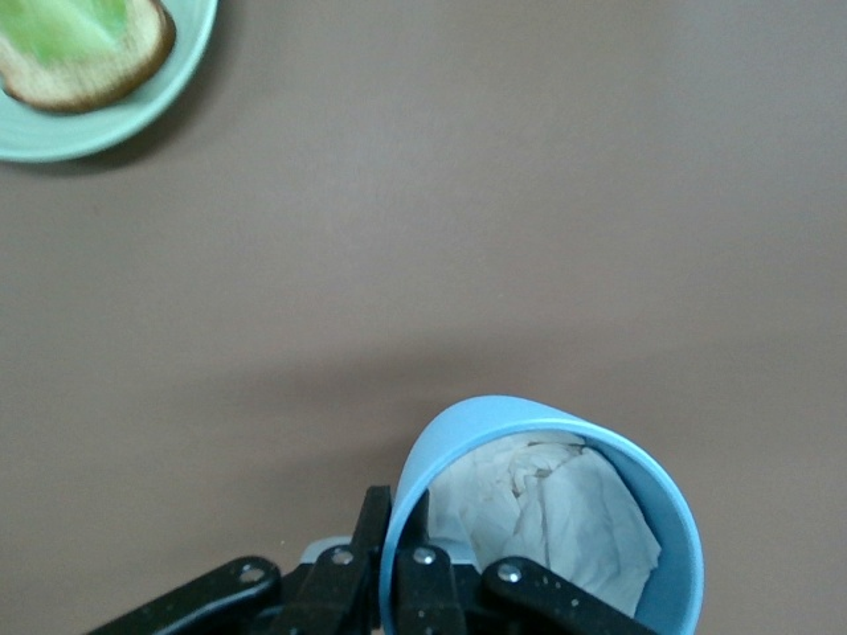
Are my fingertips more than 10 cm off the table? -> Yes.
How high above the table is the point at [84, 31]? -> 3.7 cm.
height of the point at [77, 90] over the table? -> 1.9 cm.
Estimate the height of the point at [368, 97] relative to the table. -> 0.0 cm.
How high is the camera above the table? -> 30.0 cm.
